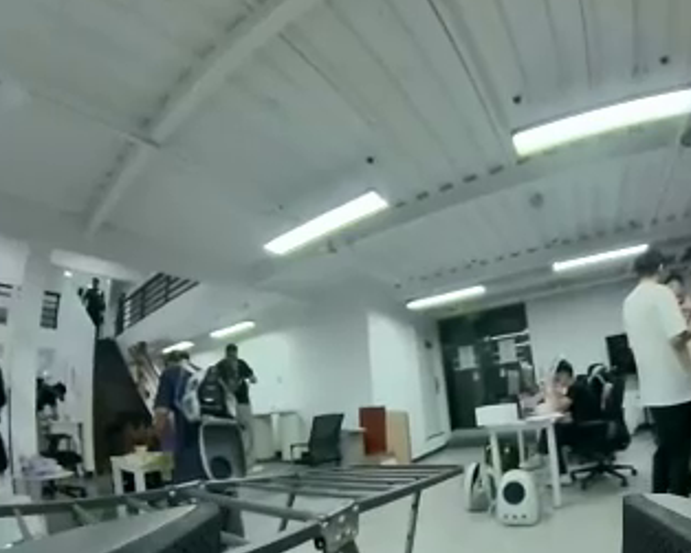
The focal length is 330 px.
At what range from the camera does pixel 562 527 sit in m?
1.516

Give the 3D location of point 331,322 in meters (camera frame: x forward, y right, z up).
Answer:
(5.096, -0.228, -0.695)

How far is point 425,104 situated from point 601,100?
1.241m

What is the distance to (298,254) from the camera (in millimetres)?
4016

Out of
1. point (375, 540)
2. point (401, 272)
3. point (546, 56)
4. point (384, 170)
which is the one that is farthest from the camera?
point (401, 272)

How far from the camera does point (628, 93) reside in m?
1.703

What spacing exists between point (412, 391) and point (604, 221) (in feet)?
12.414

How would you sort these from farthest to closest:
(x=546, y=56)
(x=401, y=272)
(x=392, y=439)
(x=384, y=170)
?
(x=401, y=272), (x=392, y=439), (x=384, y=170), (x=546, y=56)

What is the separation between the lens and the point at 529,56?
167.4 cm

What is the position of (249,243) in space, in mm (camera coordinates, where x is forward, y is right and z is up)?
(3831, -1072, 381)

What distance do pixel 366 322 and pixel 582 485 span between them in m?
3.397

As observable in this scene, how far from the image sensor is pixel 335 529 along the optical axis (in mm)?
377

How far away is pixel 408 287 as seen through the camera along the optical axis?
5344 millimetres

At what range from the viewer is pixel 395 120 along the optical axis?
2272 millimetres

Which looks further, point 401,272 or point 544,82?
point 401,272

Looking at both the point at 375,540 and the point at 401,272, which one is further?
the point at 401,272

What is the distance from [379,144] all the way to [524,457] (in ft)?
11.635

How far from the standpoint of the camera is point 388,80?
1967 millimetres

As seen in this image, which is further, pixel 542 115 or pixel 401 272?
pixel 401 272

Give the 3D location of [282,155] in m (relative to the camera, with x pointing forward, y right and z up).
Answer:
(2.582, -0.487, 0.922)

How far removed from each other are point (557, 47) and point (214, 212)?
3008 millimetres

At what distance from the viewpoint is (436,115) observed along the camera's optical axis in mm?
2202

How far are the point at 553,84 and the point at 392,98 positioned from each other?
1.048 metres
